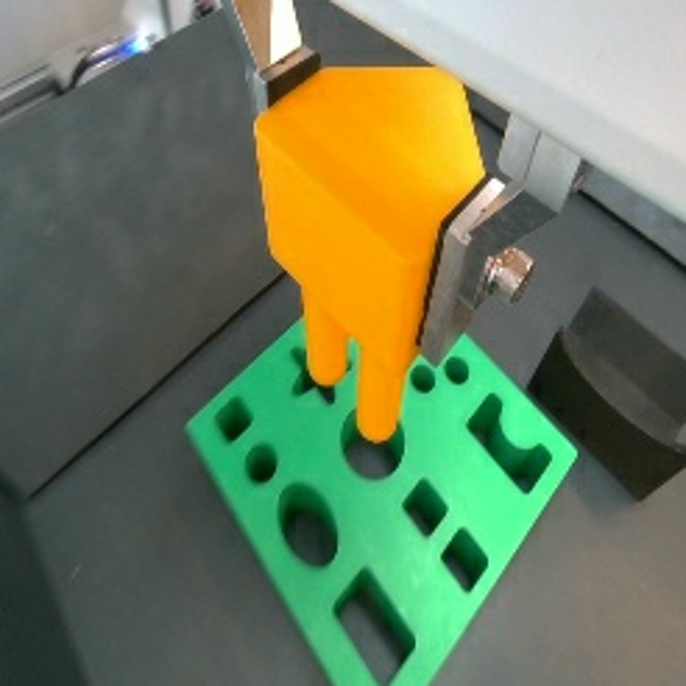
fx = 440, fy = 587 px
Please compare the spot at (23, 344) and the green block near (372, 514) and say which is nearer to the camera. If it isn't there, say 'can't see it'.
Answer:
green block near (372, 514)
please estimate depth for the spot at (238, 98)
Report lengths in centimeters. Leave out the unit.
Answer:
64.7
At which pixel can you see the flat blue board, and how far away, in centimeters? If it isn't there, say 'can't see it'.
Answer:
can't see it
How far back from the lens is the spot at (179, 492) (centimeters)? Leave out the unit.
Answer:
39.3
